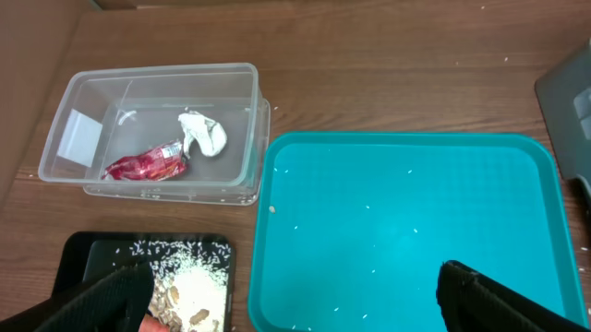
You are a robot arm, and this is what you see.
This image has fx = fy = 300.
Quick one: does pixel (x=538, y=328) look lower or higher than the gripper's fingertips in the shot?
lower
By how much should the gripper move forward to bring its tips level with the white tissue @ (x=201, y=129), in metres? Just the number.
0.36
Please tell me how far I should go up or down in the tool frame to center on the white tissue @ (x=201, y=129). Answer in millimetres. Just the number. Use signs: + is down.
76
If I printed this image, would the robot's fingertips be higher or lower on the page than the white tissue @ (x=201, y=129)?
lower
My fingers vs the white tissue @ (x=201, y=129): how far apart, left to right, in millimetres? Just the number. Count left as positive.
143
